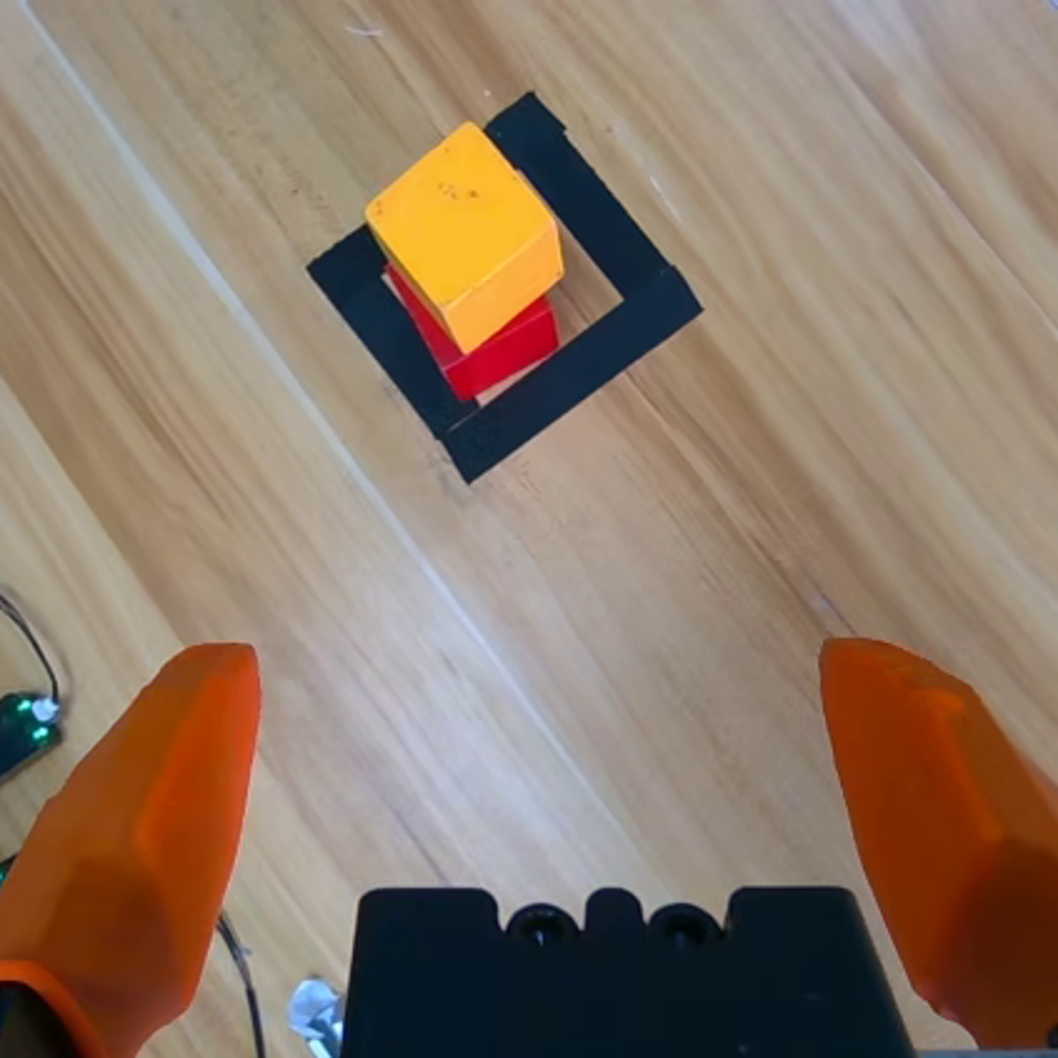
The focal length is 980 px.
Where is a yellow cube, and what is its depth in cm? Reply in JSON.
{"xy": [466, 231], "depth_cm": 26.9}
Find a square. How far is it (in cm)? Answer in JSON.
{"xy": [478, 436], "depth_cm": 34.8}
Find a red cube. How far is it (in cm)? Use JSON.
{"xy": [529, 338], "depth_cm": 32.7}
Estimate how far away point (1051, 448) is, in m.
0.32
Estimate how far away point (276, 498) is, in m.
0.36
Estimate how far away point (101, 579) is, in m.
0.36
